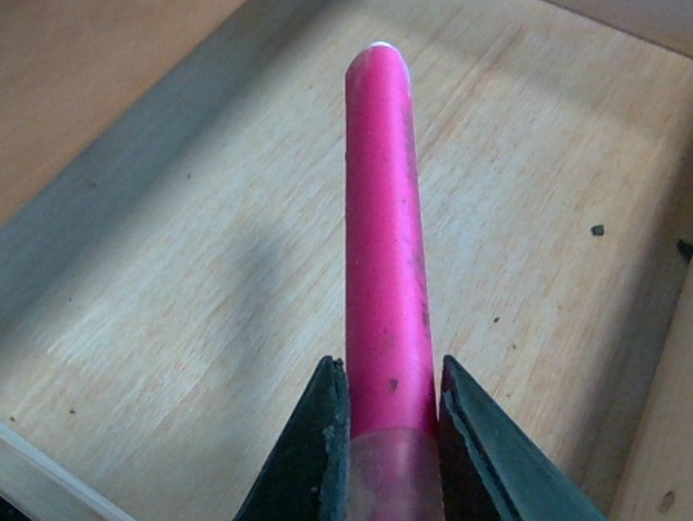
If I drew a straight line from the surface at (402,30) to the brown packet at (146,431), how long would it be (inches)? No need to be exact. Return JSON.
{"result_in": null}

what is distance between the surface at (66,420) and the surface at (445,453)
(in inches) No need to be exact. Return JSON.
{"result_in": 7}

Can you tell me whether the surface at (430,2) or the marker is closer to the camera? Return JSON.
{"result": "marker"}

